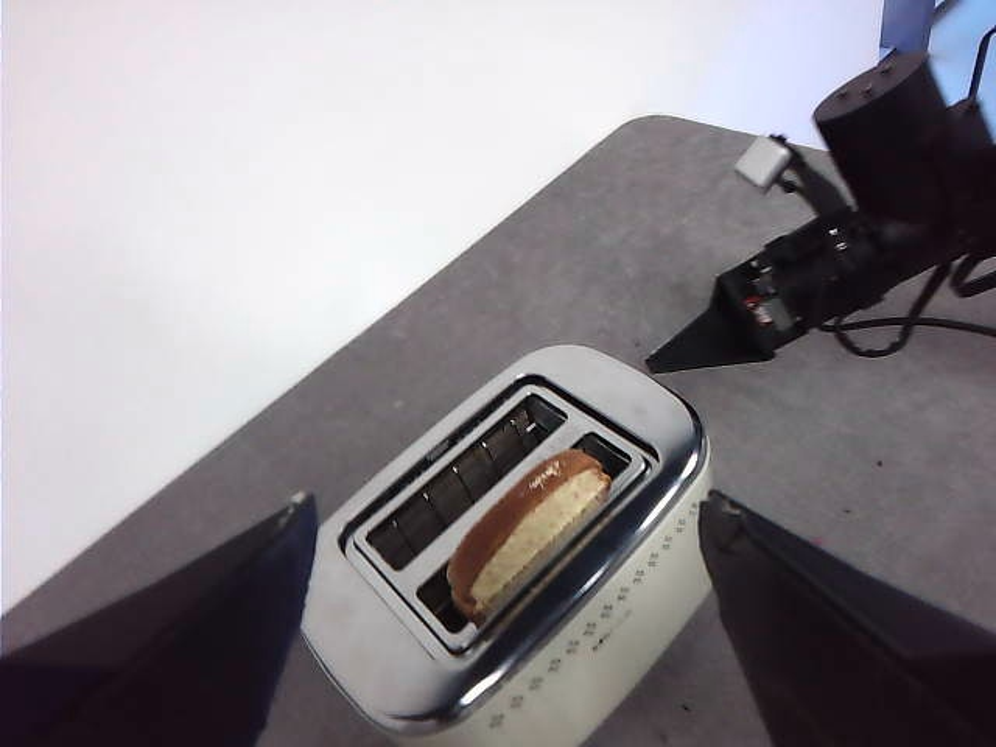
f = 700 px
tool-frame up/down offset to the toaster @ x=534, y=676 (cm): down by 20.2
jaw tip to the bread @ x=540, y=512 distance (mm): 230
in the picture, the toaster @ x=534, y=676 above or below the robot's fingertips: below
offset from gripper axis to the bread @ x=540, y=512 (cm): right by 1.6, down by 12.0
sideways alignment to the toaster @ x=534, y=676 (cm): right by 1.3
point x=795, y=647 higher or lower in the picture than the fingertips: lower
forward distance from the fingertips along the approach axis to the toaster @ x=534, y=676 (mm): 173
